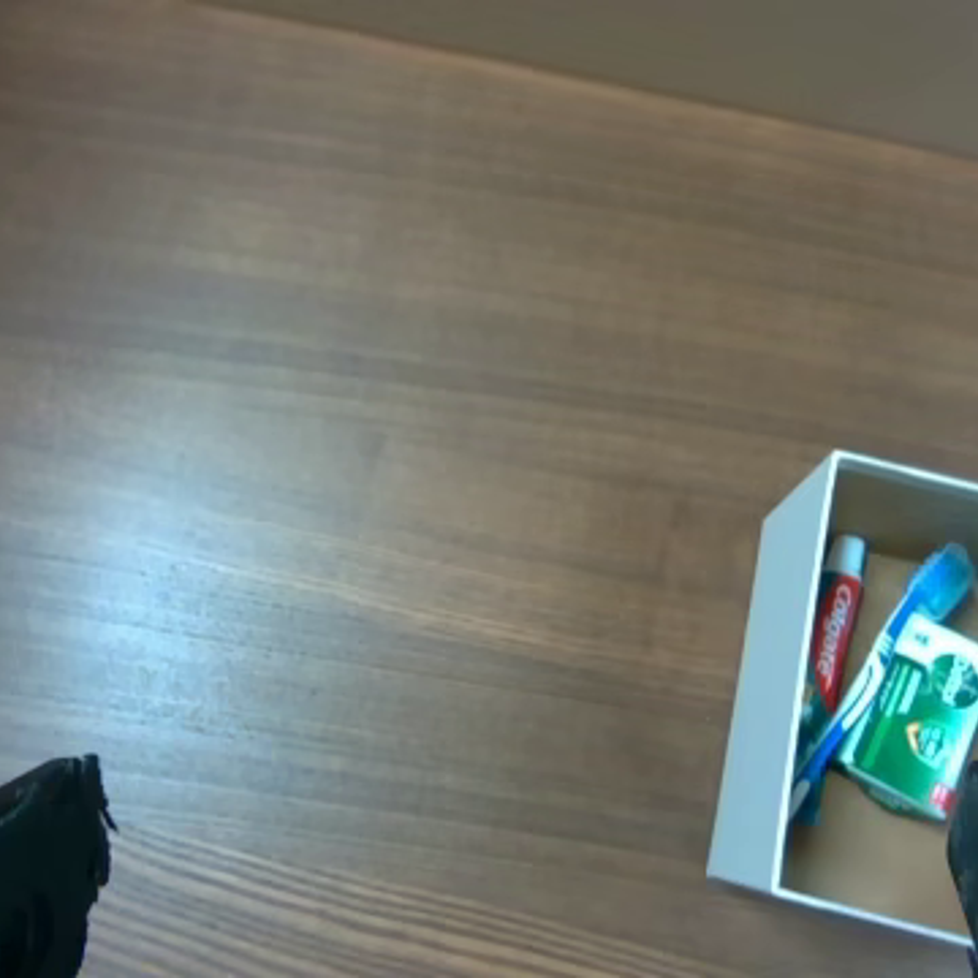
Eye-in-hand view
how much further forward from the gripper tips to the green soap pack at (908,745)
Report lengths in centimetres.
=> 25.1
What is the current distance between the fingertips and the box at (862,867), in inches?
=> 15.6
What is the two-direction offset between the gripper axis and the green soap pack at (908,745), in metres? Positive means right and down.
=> (+0.176, +0.220)
